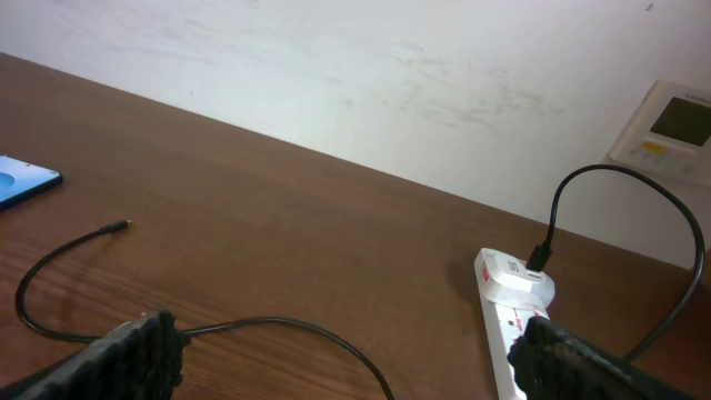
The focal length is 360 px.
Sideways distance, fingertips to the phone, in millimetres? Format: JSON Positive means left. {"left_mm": 328}
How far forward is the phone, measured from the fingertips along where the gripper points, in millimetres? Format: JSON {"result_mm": 261}
